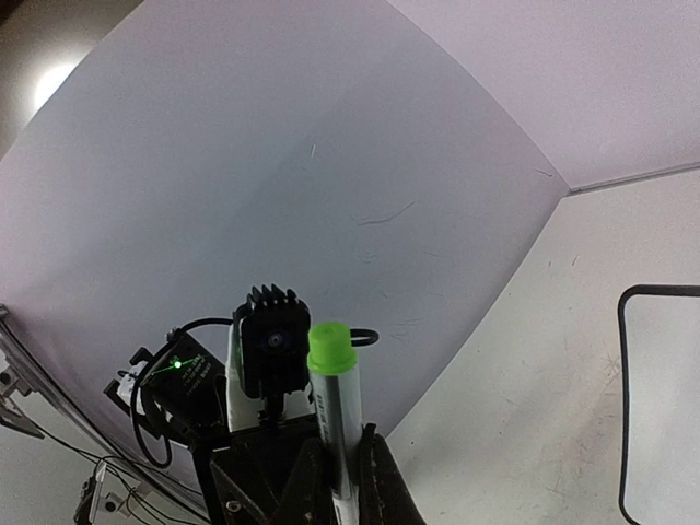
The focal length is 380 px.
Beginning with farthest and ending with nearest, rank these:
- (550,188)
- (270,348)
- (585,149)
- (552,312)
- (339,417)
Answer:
(550,188), (585,149), (552,312), (270,348), (339,417)

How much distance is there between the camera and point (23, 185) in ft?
1.826

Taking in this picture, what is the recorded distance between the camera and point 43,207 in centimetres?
56.7

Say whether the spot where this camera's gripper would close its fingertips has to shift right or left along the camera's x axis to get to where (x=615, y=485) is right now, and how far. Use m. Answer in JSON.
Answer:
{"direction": "right", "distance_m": 0.262}

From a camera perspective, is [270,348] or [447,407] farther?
[447,407]

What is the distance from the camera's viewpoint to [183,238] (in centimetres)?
62.1

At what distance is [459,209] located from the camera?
0.714 metres

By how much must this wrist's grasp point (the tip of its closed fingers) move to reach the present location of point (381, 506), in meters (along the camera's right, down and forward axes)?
(0.005, -0.004, -0.031)

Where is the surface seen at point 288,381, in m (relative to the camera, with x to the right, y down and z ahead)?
(-0.027, 0.059, 0.181)

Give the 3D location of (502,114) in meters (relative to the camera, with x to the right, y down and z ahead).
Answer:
(0.355, -0.330, 0.737)

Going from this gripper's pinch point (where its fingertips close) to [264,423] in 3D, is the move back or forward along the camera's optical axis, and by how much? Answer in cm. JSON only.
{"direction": "forward", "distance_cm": 10.2}

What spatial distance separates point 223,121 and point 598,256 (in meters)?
0.688

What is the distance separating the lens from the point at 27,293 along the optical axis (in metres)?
0.561

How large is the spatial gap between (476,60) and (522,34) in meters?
0.150

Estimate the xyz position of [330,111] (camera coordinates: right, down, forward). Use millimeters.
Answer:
(-20, -287, 669)

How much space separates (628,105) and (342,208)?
549mm

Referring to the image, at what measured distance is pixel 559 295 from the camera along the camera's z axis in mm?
540

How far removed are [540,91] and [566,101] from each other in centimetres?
5.5

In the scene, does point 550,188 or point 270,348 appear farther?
point 550,188

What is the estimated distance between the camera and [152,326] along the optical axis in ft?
2.002

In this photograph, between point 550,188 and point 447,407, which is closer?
point 447,407

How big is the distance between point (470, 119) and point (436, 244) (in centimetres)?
28.1

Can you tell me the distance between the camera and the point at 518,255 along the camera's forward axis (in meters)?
0.739

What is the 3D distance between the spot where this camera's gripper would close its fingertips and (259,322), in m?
0.086

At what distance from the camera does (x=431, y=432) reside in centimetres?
56.6

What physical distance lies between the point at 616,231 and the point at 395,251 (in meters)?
0.399

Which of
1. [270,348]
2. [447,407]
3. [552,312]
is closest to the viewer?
[270,348]
